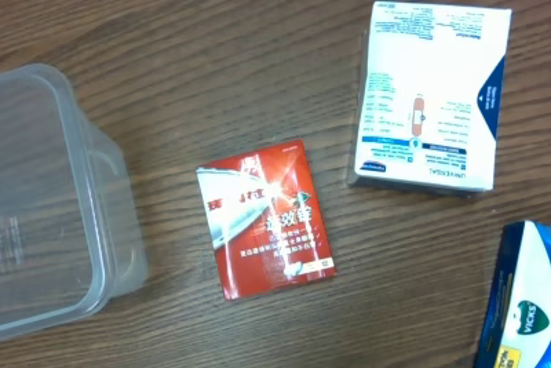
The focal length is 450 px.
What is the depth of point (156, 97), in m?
0.322
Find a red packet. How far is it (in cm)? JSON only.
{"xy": [265, 218], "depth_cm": 27.6}
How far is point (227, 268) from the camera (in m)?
0.277
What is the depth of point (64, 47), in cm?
33.4
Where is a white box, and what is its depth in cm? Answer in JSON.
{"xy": [430, 97], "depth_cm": 26.2}
